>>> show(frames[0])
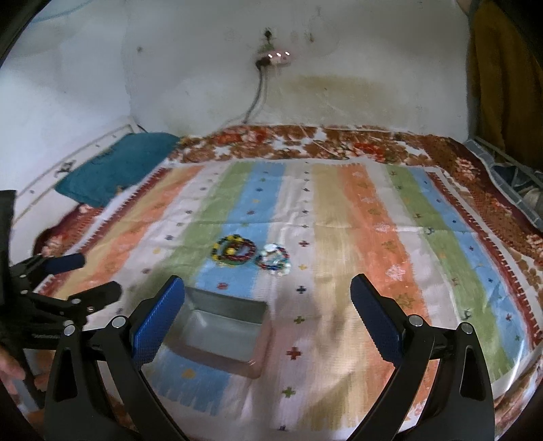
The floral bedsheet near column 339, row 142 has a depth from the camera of 856 mm.
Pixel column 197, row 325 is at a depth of 294 mm.
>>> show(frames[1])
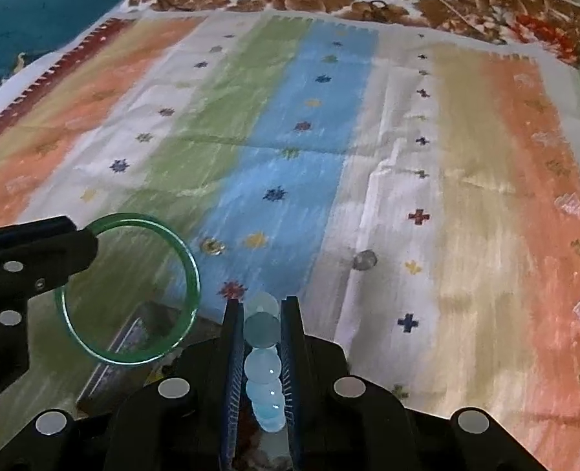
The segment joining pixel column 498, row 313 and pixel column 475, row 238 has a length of 78 mm.
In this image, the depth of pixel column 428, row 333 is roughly 286 mm.
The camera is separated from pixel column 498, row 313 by 295 mm.
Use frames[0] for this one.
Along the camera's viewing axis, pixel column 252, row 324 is 289 mm out.
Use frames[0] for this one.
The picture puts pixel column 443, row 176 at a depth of 653 mm.
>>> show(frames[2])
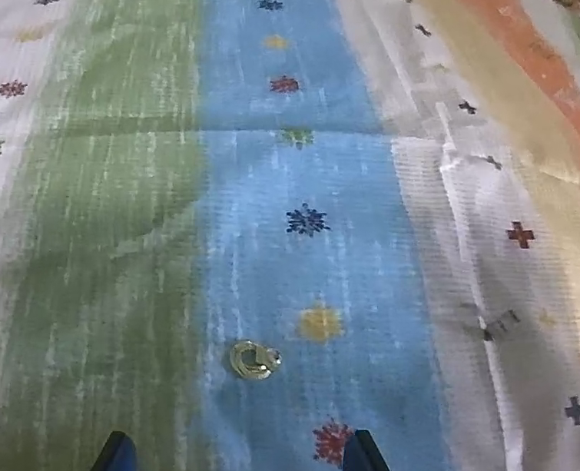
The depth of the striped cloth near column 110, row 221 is 229 mm.
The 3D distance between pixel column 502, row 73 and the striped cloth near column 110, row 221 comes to 375 mm.
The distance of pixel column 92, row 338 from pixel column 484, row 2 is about 589 mm.
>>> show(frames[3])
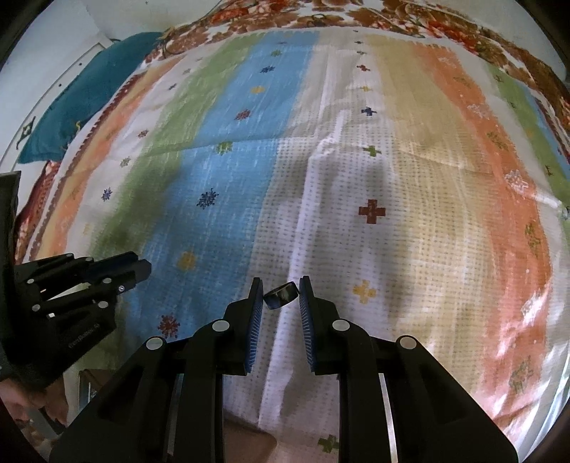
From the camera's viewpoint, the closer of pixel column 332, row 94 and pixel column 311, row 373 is pixel column 311, row 373.
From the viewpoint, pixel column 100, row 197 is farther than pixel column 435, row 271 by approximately 105 mm.
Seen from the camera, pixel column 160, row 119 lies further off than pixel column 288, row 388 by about 152 mm.
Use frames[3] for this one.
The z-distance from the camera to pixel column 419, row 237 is 136 mm.
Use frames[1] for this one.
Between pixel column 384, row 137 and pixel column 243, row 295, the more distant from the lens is pixel column 384, row 137.
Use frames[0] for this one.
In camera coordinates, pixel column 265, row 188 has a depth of 635 mm.
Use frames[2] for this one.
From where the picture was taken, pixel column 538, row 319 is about 246 mm away.
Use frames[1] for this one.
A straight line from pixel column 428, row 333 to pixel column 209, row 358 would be 236 mm long.
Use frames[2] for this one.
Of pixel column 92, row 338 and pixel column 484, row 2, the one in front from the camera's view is pixel column 92, row 338.
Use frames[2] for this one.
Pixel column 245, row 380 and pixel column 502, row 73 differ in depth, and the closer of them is pixel column 245, row 380.
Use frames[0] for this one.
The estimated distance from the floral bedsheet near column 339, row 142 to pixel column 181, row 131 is 898 mm.
